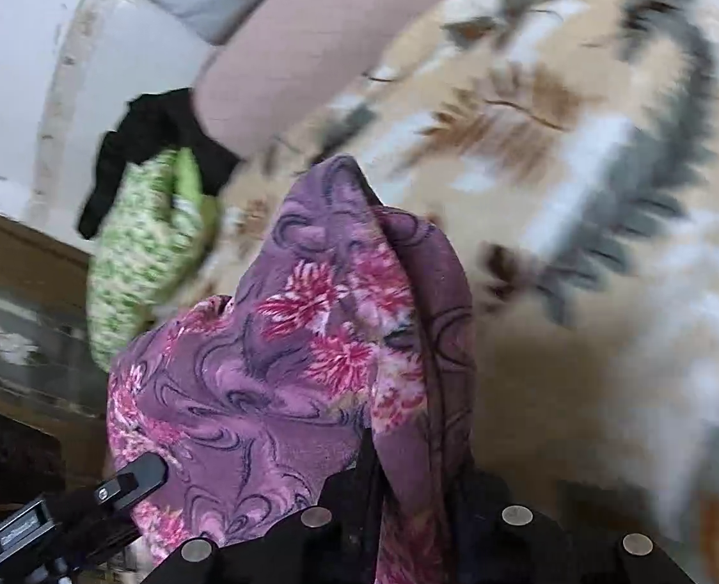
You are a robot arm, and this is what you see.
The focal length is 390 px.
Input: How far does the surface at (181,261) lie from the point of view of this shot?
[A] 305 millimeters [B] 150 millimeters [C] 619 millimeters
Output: C
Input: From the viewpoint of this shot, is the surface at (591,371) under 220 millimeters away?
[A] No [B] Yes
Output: B
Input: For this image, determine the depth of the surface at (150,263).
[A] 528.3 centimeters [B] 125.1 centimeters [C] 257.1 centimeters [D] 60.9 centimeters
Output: D
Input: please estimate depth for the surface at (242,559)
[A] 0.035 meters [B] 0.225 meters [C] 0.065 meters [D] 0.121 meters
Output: C
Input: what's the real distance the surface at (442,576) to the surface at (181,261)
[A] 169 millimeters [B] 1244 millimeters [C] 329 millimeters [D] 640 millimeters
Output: D
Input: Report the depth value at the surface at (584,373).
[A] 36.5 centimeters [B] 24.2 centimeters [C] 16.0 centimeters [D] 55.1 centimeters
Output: C
